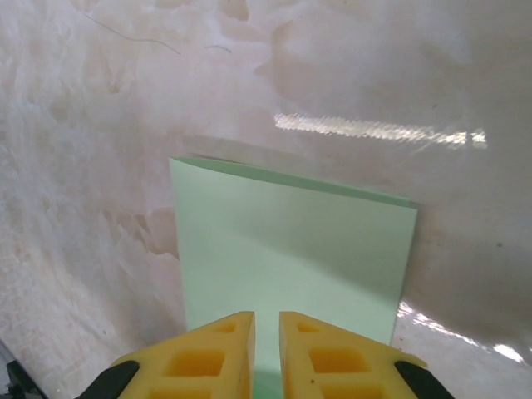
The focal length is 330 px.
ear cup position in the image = Not visible.
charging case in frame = No.
